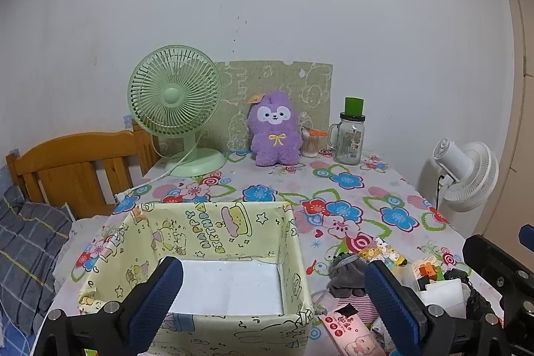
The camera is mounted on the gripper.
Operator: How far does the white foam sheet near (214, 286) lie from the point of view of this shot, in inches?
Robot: 10.5 in
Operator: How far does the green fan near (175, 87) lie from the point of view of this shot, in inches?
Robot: 16.6 in
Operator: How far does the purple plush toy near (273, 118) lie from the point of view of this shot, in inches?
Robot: 23.9 in
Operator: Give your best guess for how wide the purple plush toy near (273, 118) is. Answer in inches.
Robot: 4.8 in
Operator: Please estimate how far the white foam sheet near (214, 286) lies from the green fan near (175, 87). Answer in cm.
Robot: 39.6 cm
